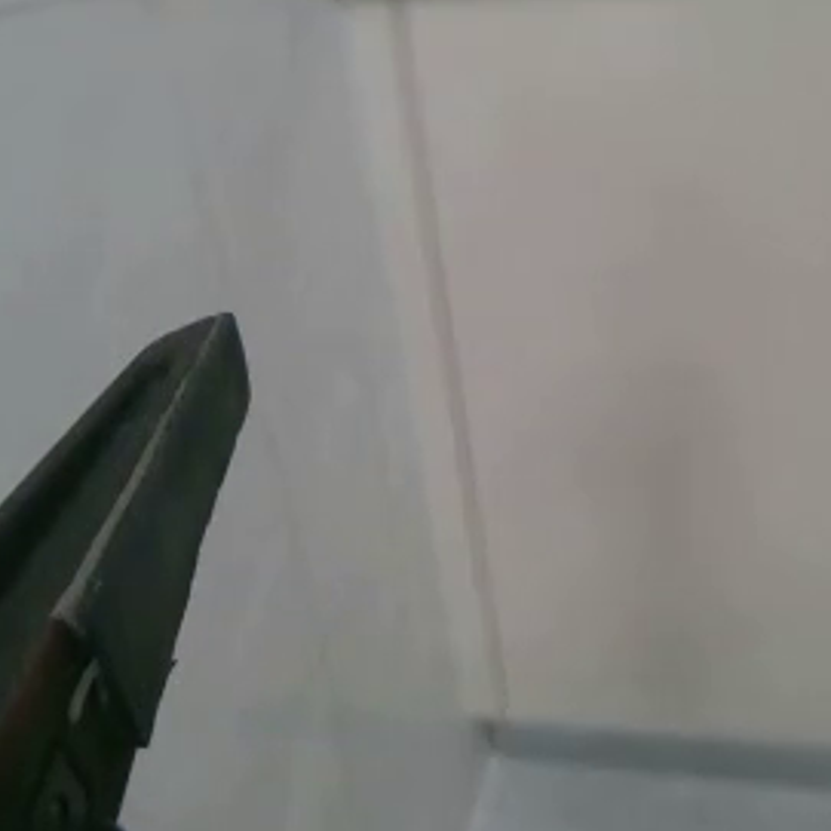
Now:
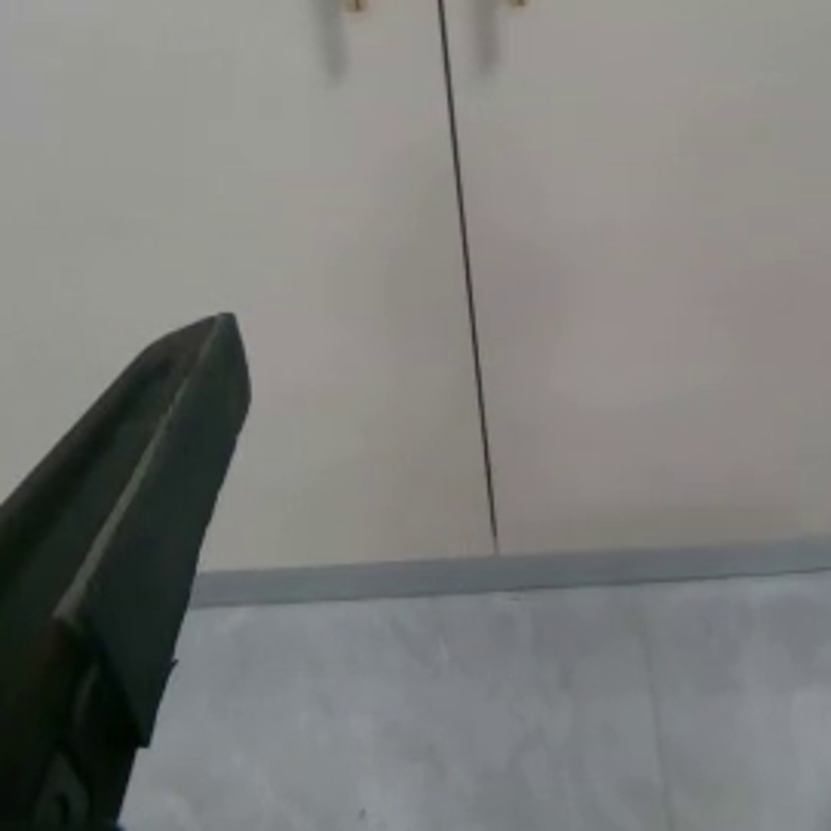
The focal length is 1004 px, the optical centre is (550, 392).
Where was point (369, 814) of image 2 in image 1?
out of view
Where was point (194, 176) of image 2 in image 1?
[798, 397]
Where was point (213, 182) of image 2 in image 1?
[812, 403]
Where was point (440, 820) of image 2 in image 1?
out of view
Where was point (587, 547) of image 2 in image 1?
out of view
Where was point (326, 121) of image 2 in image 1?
out of view
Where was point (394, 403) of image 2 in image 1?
out of view
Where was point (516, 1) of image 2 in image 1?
out of view
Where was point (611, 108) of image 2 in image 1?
out of view
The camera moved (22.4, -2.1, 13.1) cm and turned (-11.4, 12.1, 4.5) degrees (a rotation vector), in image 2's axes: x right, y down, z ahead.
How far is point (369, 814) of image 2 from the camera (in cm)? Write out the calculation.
Match in image 1: out of view, so can't triangulate
Depth by eye ≈ 77.4 cm
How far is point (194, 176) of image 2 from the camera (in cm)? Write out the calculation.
Match in image 1: (798, 397)
Lens distortion: small
With the camera's turn undone = (798, 397) rotated by (11.4, -12.1, -4.5) degrees = (575, 186)
Shift in x = 575 - 194 = 381 px
Pixels from centre = 575 - 550 = 25 px
Depth = (focal length · move right - pixels from centre · move ahead) / shift = (1004 · 22.4 - 25 · 13.1) / 381 = (22489.6 - 327.5) / 381 = 22162.1 / 381 = 58.2 cm
